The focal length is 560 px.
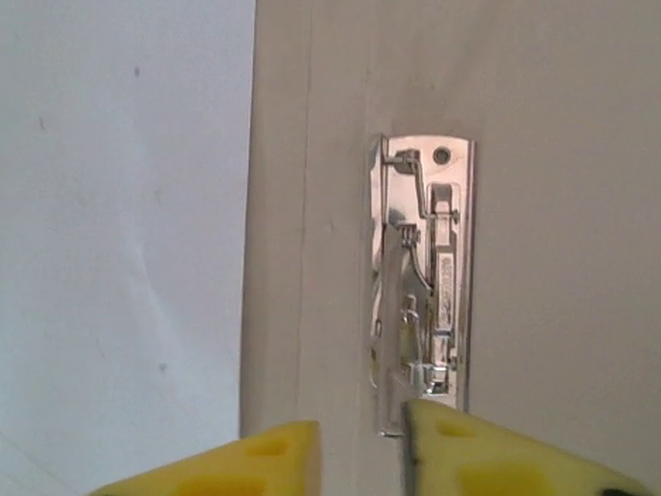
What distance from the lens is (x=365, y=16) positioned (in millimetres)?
185

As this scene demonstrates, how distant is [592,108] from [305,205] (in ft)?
0.337

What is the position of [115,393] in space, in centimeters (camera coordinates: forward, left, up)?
(19.0, 7.2, -4.9)

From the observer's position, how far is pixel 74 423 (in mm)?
191

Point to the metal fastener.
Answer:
(424, 281)

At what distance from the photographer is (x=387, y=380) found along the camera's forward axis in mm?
186

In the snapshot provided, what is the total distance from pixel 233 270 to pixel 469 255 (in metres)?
0.079

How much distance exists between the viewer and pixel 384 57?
7.29 inches

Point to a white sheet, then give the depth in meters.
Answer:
[78,168], 0.190 meters

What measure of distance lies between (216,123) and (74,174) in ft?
0.169

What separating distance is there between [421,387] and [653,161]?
4.31 inches

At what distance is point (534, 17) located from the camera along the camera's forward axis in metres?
0.183

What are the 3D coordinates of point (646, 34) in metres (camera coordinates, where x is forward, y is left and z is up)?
(0.181, -0.108, 0.073)

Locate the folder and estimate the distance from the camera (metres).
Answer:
[615,168], 0.182 metres

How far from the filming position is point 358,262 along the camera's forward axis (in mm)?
186

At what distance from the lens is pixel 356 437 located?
18.7 centimetres

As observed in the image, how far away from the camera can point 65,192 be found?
0.190m
